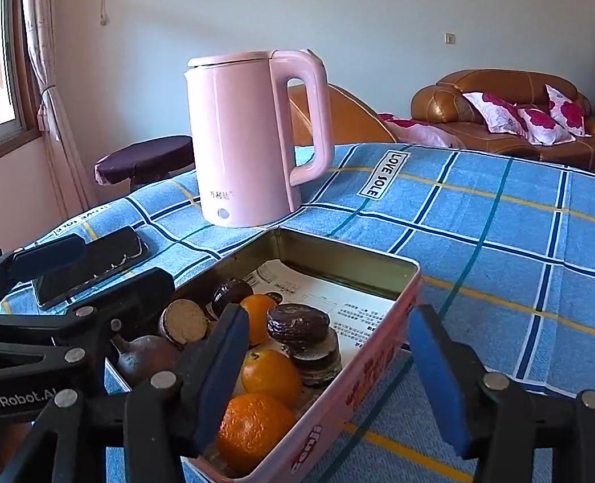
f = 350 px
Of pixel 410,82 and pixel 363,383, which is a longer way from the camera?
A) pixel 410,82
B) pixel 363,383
A

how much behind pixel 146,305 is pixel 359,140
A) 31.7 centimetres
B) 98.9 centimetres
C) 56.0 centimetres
B

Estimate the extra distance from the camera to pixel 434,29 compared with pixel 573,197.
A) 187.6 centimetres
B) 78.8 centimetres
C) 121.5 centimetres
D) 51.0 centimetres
A

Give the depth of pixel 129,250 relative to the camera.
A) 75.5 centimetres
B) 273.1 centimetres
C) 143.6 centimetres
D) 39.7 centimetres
D

